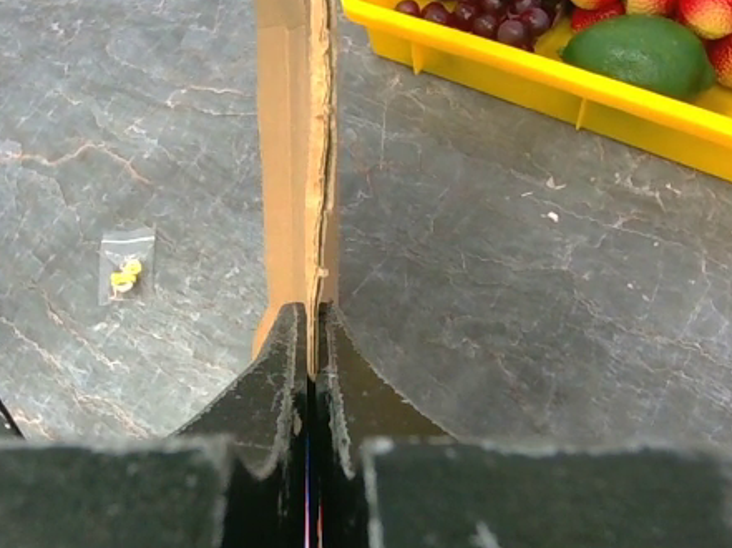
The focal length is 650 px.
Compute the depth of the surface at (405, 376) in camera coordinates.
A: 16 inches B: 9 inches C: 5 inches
A
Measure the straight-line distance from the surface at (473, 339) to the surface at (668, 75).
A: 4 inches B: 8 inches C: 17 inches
B
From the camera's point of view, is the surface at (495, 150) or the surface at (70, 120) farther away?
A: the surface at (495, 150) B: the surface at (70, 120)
B
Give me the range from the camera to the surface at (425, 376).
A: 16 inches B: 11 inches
A
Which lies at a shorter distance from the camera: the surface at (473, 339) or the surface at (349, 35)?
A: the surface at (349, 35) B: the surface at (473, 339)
B
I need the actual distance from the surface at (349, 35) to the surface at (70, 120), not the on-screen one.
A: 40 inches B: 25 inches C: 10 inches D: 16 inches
C
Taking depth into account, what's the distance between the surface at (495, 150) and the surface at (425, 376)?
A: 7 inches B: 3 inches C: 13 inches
A
